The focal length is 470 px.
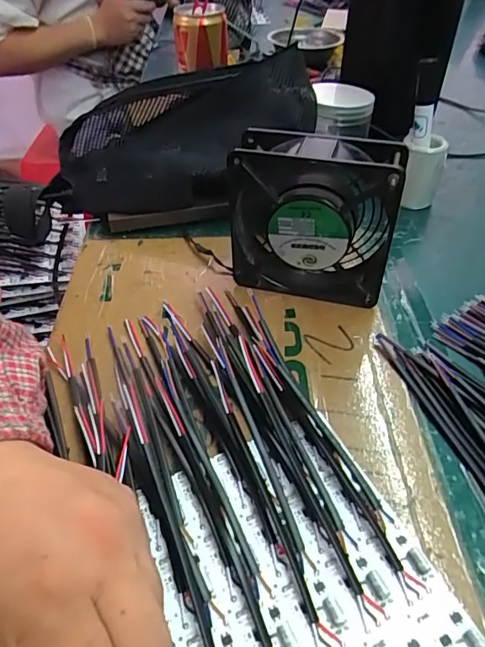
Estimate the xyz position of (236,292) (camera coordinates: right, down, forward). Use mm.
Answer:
(-5, -26, 400)

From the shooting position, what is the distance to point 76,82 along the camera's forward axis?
101.5 cm

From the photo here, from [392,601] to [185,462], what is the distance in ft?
0.434

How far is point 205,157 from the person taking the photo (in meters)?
0.448

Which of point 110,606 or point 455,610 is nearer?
point 110,606

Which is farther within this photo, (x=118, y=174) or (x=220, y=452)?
(x=118, y=174)

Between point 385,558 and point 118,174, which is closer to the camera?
point 385,558

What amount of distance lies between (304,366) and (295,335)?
0.102ft

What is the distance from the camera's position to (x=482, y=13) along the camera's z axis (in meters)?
1.059

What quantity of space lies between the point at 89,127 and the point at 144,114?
62 mm

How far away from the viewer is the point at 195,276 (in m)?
0.415

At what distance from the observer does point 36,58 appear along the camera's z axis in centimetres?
97.3

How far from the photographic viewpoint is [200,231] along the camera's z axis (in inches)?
18.29

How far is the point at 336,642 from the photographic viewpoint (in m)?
0.221

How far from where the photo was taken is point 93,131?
50.7 cm

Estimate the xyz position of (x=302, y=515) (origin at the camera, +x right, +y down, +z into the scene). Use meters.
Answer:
(0.034, 0.107, 0.264)

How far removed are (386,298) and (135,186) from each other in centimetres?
27.6

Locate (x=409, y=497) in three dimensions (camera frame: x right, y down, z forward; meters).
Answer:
(0.096, 0.099, 0.270)

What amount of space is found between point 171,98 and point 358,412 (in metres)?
0.356

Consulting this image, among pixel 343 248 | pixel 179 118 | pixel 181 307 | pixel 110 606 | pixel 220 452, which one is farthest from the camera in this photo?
pixel 179 118

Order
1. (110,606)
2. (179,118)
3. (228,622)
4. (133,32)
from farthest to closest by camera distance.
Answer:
(133,32) → (179,118) → (228,622) → (110,606)

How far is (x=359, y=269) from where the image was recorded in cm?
38.2

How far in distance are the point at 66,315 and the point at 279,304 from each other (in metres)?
0.174
